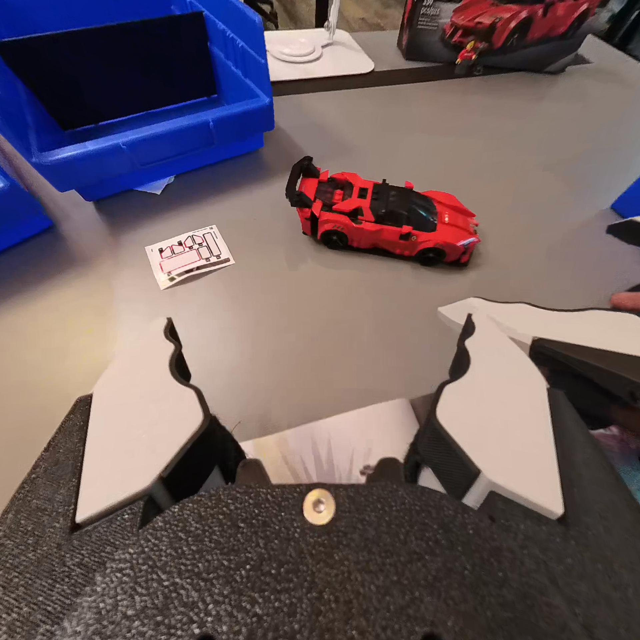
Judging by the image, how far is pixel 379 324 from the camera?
220 mm

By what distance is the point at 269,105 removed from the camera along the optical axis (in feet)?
0.840

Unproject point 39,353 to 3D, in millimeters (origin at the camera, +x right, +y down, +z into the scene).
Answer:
(-204, 24, 195)

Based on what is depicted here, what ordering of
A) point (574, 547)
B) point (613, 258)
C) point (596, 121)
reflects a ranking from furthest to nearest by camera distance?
point (596, 121) > point (613, 258) > point (574, 547)

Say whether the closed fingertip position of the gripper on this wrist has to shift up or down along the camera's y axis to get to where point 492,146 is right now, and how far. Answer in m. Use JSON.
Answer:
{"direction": "up", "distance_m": 0.212}

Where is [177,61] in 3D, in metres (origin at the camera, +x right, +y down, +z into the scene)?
(-0.162, -0.293, 0.305)

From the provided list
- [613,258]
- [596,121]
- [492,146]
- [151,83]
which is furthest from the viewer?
[596,121]

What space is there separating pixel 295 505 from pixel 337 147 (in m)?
0.369

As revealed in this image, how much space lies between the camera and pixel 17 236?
224mm

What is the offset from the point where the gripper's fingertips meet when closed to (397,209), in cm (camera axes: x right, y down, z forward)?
(6.6, -8.5, 8.3)

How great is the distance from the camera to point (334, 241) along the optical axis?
247 mm

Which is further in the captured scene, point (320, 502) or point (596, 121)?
point (596, 121)

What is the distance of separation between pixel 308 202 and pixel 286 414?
17.1 cm

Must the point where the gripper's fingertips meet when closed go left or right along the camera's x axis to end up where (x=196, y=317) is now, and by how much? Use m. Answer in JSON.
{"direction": "left", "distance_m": 0.099}

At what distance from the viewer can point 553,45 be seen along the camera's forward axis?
1.353 feet

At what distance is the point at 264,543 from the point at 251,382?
0.154 meters

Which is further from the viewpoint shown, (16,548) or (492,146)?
(492,146)

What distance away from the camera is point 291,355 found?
0.672 feet

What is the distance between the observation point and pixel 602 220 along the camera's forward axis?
0.289 m

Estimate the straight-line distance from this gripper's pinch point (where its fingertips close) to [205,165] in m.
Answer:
0.257

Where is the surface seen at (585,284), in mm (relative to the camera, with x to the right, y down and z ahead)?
(246, -33, 249)

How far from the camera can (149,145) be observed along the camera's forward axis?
0.758 feet

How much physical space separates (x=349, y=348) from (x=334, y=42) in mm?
542

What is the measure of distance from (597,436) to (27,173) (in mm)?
546

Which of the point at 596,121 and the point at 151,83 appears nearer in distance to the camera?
the point at 151,83

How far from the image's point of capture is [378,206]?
0.753ft

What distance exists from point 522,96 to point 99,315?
0.617 meters
